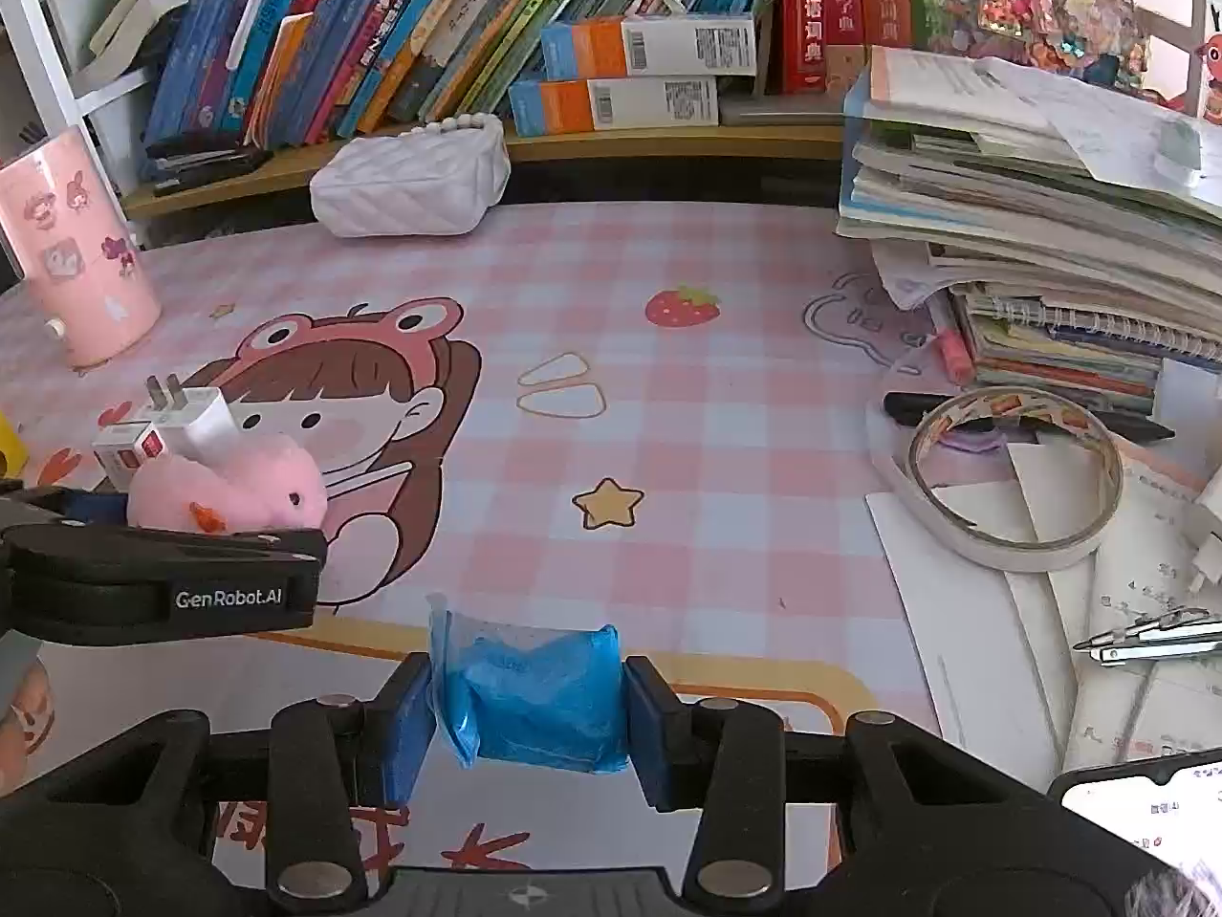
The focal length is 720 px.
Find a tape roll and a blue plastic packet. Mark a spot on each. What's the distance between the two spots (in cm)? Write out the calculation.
Tape roll: pixel (1009, 480), depth ≈ 22.1 cm
Blue plastic packet: pixel (535, 700), depth ≈ 12.6 cm
Gap in the image plane ≈ 18.4 cm
Depth gap = 22.1 - 12.6 = 9.5 cm
Total distance = √(gap in the image plane² + depth gap²) = √(18.4² + 9.5²) = 20.7 cm
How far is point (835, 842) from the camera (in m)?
0.159
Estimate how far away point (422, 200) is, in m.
0.413
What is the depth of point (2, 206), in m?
0.336
